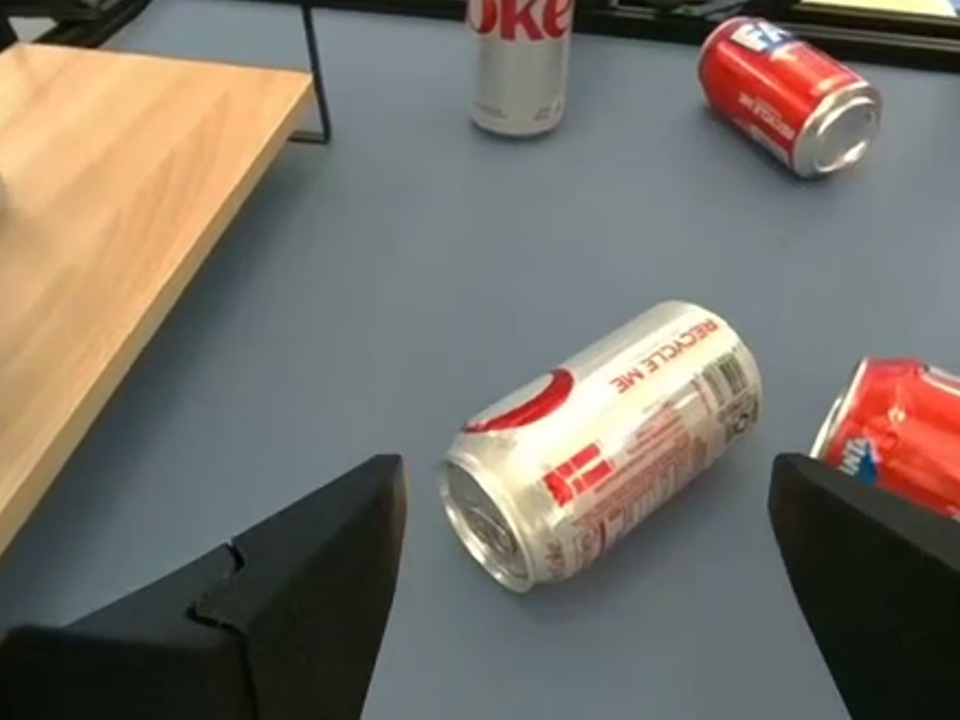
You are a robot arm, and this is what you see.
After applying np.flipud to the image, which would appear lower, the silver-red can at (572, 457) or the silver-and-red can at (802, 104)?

The silver-and-red can

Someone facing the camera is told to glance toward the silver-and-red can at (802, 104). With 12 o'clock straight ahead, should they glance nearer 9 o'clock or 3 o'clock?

9 o'clock

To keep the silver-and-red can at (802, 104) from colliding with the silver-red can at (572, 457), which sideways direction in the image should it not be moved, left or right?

Left

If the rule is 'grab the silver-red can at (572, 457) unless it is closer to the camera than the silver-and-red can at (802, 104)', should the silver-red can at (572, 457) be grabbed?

No

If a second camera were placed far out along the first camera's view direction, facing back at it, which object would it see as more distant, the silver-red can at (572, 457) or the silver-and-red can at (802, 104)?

The silver-red can

